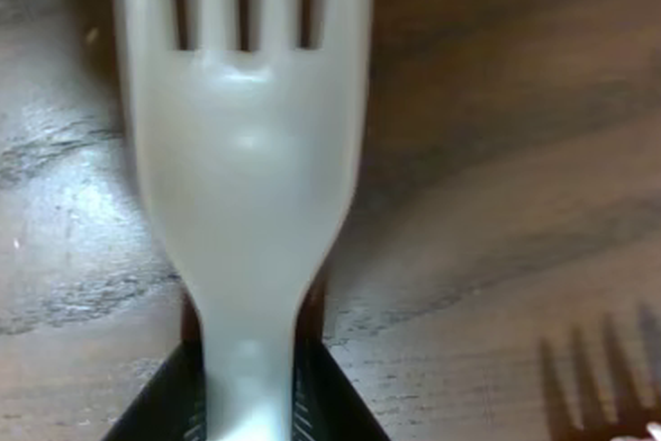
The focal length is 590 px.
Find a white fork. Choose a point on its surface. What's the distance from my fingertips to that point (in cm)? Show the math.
Where the fingertips would meet: at (245, 385), depth ≈ 9.5 cm
White fork: at (245, 119), depth ≈ 6.7 cm
Forward = object depth − fingertip depth = 6.7 − 9.5 = -2.8 cm
Right of the fingertips ≈ 0.0 cm
Down from the fingertips ≈ -4.1 cm
Distance = √(forward² + right² + down²) = √((-2.8)² + 0.0² + (-4.1)²) = 5.0 cm
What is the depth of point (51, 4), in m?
0.062
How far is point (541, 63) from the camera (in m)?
0.064
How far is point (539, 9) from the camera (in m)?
0.061
